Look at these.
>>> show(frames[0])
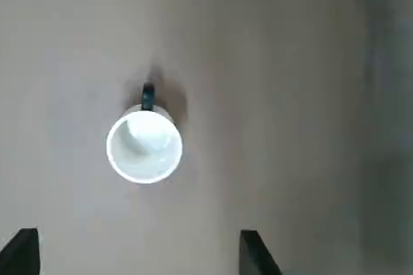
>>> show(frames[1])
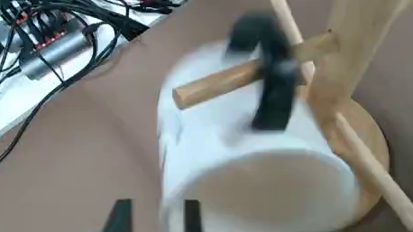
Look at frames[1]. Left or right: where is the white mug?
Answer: right
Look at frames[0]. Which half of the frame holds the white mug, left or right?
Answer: left
